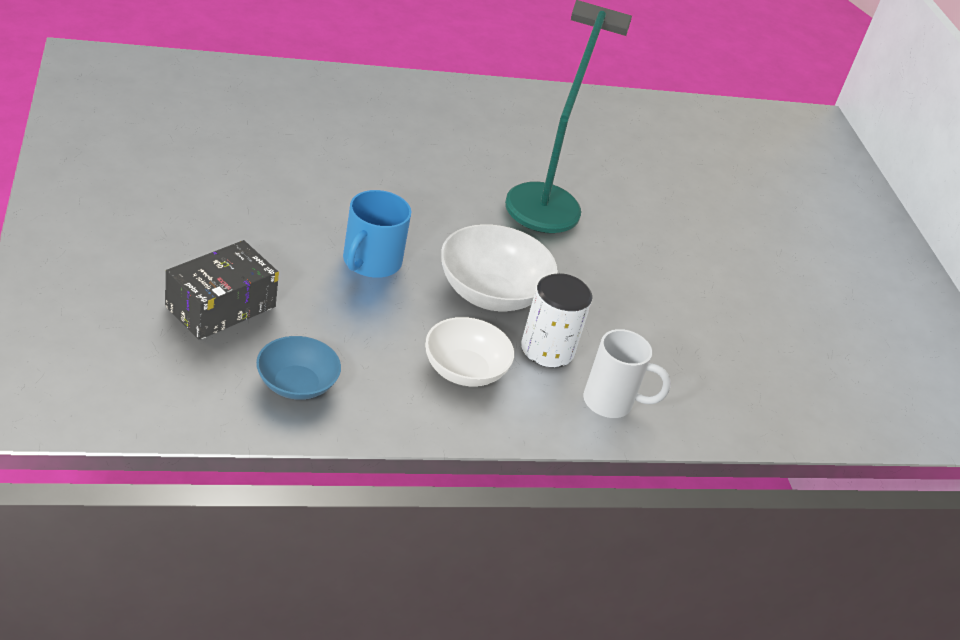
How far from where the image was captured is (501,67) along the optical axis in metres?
3.512

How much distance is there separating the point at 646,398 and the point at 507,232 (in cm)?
33.8

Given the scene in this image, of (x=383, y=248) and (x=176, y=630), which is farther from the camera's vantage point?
(x=383, y=248)

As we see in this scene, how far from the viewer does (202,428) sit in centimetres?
143.6

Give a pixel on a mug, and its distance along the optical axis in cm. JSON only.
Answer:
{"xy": [375, 241], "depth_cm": 165.8}

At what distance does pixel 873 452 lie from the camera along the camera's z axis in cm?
161.8

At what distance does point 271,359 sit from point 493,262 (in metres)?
0.390

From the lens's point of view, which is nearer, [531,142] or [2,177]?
[531,142]

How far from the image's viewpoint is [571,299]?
1567 mm

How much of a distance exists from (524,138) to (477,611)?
45.24 inches

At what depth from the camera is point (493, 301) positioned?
1.633 metres

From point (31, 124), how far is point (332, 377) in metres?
0.683

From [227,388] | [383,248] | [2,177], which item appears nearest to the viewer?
[227,388]

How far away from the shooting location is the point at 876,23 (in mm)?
2210

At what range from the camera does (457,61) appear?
137.47 inches

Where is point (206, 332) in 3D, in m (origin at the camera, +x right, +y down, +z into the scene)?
(-0.348, 0.016, 1.545)

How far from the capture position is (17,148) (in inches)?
110.99

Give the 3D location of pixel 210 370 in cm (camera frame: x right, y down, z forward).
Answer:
(-33.5, 6.3, 150.9)
